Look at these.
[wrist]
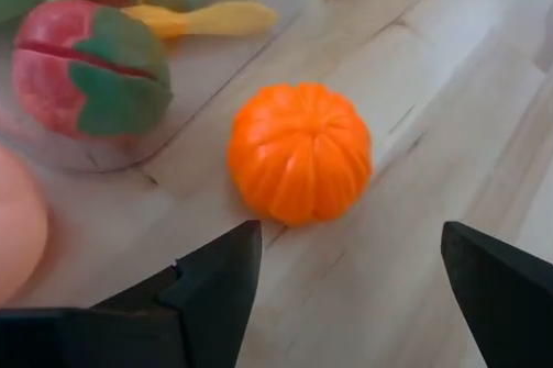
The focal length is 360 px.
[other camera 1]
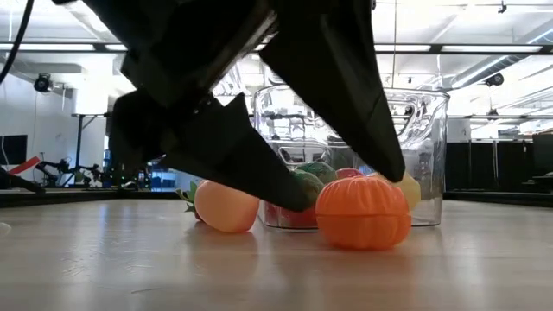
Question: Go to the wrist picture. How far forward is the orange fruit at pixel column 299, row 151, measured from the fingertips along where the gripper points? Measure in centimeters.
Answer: About 1.1 cm

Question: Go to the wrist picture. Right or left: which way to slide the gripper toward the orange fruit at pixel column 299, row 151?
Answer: Left

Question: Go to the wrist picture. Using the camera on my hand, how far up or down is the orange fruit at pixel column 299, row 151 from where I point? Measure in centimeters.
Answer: Up: 2.4 cm

